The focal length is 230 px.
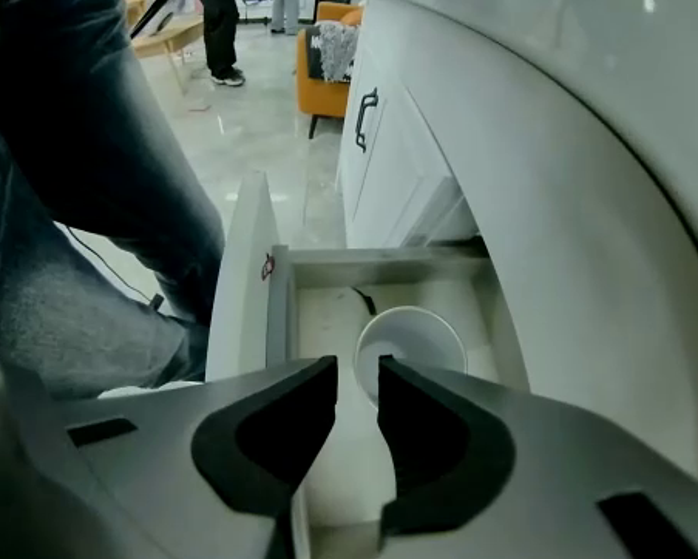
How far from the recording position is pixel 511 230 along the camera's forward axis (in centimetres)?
10.5

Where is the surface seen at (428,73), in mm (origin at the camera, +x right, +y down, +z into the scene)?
(76, -193, 159)

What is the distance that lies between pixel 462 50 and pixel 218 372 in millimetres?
248

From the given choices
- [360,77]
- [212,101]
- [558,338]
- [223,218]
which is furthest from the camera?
[212,101]

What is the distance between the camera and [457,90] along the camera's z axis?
12.5cm

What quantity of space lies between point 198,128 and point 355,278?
4.920ft

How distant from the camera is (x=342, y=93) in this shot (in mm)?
849

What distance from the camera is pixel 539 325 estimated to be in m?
0.09

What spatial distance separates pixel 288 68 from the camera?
1418 mm

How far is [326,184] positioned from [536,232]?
1007 mm

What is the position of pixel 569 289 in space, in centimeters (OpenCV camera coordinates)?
(9.1, 0.7, 7.4)

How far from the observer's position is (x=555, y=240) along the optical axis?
0.08m

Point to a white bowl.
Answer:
(419, 335)

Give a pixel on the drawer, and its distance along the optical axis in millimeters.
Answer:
(309,272), 212 millimeters

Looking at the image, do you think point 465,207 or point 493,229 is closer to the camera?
point 493,229

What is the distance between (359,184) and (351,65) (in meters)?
0.70

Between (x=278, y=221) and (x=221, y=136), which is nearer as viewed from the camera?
(x=278, y=221)

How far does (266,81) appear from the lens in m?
1.31

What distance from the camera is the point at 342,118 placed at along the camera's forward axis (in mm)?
1194
